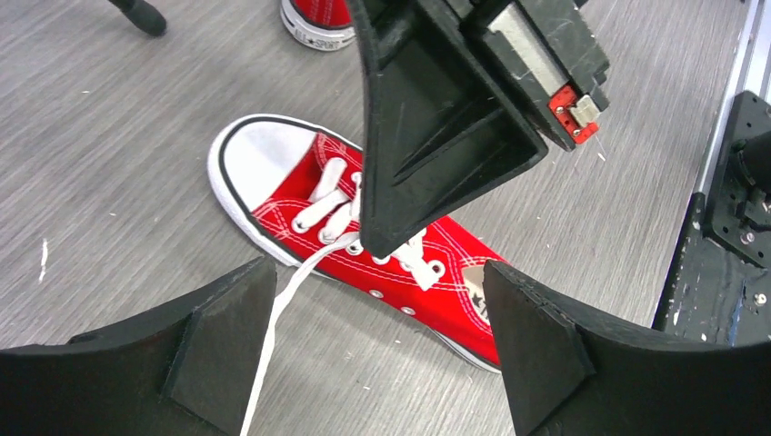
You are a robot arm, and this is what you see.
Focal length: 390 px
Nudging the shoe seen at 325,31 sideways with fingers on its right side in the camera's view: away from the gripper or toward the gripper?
away from the gripper
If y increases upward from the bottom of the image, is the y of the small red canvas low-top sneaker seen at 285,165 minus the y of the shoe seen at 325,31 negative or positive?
negative
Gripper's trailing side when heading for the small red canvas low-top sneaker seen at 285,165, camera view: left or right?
right
